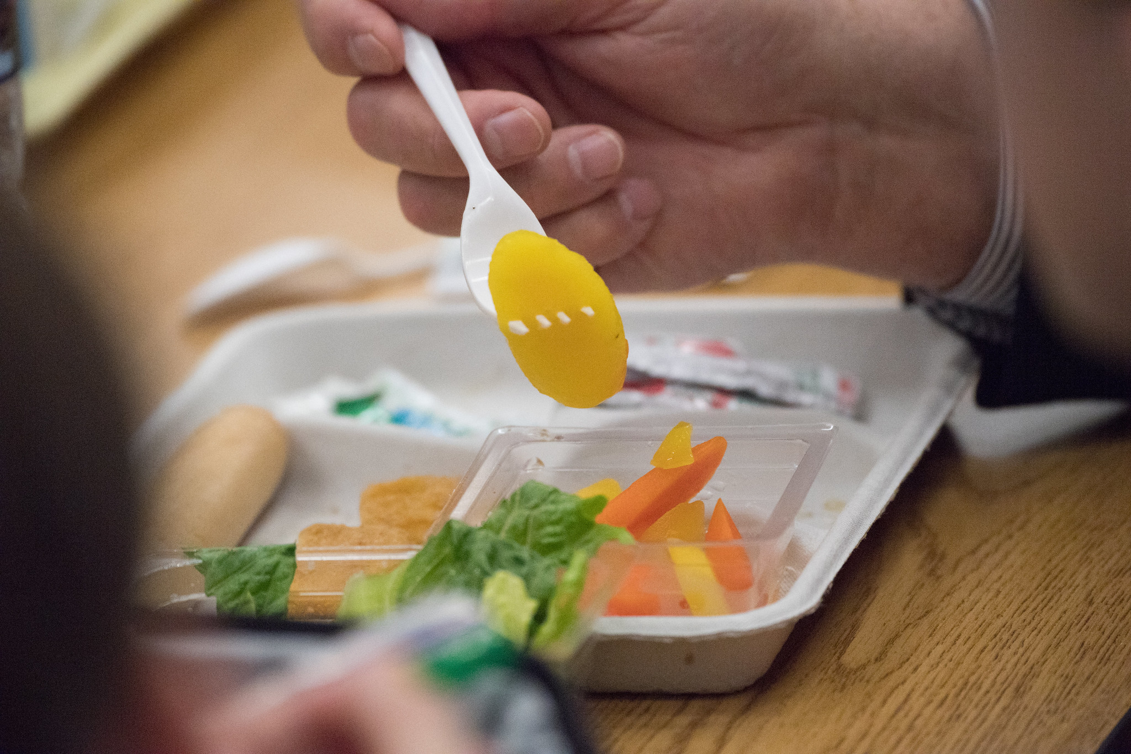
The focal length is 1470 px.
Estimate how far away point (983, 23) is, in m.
0.483
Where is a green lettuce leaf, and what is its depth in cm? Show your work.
Location: (506, 567)
Edge pixels: (343, 600), (632, 539)
Apparent size = √((632 - 343)² + (600 - 539)²) = 295 px
Real size ≈ 7.5 cm
Distance from the camera = focal length · real size / apparent size = 1470 · 7.5 / 295 = 37.4 cm
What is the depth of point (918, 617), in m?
0.397
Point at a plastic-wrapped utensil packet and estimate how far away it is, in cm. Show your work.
Location: (726, 378)
Edge pixels: (629, 369), (860, 391)
Apparent size = √((860 - 629)² + (391 - 369)²) = 232 px
Real size ≈ 8.1 cm
Distance from the camera = focal length · real size / apparent size = 1470 · 8.1 / 232 = 51.3 cm
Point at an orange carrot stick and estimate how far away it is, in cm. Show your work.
Location: (663, 490)
Edge pixels: (598, 522), (725, 448)
Apparent size = √((725 - 598)² + (522 - 448)²) = 147 px
Real size ≈ 4.0 cm
Distance from the camera = focal length · real size / apparent size = 1470 · 4.0 / 147 = 40.0 cm
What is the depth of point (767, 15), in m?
0.483
